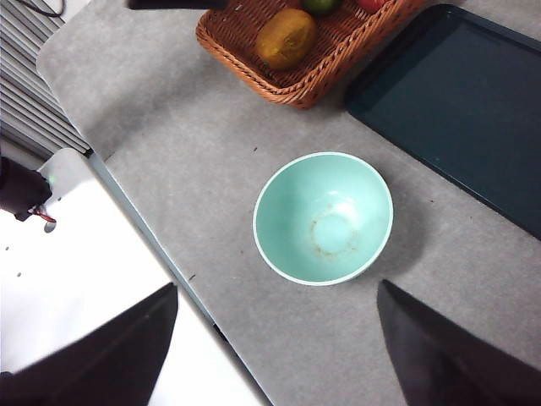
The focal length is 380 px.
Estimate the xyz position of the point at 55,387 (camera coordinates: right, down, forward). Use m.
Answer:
(-0.040, 0.034, 0.069)

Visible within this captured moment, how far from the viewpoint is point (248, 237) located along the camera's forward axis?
39.8 centimetres

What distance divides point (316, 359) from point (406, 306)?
0.834ft

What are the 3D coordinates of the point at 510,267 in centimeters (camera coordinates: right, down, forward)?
(18.8, 5.3, 30.9)

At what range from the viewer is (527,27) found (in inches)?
15.04

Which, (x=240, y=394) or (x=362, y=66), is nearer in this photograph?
(x=240, y=394)

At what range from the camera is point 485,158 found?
0.345 m

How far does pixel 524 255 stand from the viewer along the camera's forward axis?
0.309 meters

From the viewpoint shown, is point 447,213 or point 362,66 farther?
point 362,66

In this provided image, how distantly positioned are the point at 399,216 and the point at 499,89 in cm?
15.5

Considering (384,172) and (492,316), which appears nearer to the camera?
(492,316)

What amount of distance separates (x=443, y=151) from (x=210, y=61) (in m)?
0.326

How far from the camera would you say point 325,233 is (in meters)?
0.372

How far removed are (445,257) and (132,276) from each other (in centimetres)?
32.2

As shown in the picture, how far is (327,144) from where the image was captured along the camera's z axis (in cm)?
41.0

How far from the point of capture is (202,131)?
0.475m

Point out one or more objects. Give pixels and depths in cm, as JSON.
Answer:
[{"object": "bowl", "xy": [325, 217], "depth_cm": 37.7}, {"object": "tray", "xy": [456, 102], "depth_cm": 37.5}]

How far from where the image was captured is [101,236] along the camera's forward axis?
0.460 meters
